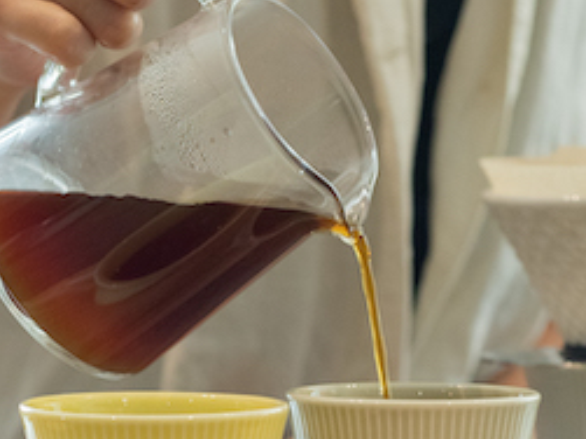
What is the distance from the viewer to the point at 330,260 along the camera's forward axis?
45.0 inches

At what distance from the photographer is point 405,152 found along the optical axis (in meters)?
1.09

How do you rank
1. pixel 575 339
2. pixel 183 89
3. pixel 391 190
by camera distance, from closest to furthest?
pixel 183 89
pixel 575 339
pixel 391 190

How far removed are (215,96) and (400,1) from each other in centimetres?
43

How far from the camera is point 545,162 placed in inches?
37.1

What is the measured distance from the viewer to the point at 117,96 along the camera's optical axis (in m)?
0.71

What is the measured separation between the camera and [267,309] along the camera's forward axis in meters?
1.12

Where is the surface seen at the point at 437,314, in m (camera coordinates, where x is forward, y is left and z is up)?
(1.17, -0.12, -0.08)

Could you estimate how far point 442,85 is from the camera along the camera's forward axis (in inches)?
45.9

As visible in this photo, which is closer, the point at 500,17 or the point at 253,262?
the point at 253,262

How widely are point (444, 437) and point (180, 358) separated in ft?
1.43

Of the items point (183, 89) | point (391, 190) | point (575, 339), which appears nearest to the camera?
point (183, 89)

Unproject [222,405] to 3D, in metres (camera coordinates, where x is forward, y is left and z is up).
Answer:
(0.77, 0.04, -0.10)

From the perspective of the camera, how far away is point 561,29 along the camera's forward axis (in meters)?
1.17

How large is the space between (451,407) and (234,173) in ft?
0.51

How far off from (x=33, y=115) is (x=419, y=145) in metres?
0.53

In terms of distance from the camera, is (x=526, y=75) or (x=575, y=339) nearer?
(x=575, y=339)

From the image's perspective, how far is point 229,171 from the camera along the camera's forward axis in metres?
0.68

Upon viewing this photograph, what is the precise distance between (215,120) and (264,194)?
42 millimetres

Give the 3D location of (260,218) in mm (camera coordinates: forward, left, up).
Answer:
(700, 16, 0)

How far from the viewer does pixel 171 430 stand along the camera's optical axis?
67 centimetres

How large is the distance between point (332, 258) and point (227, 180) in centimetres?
47
